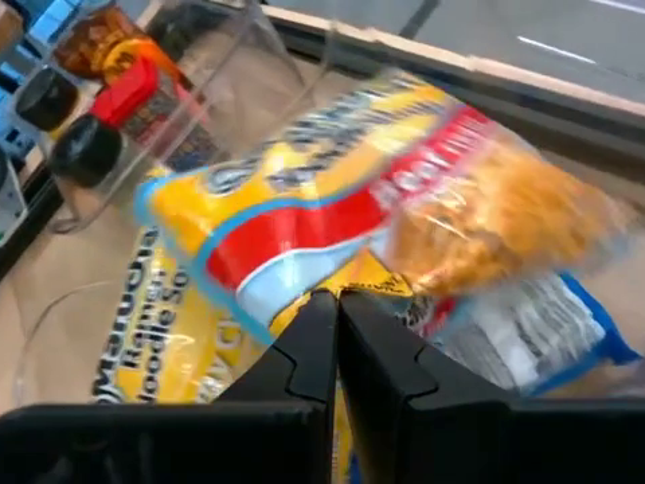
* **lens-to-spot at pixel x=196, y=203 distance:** 5.8 inches.
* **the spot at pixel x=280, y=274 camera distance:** 4.6 inches.
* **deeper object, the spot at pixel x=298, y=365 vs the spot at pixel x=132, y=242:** The spot at pixel x=132, y=242.
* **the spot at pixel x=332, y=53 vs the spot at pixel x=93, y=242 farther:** The spot at pixel x=93, y=242.
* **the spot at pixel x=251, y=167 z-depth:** 6.0 inches.
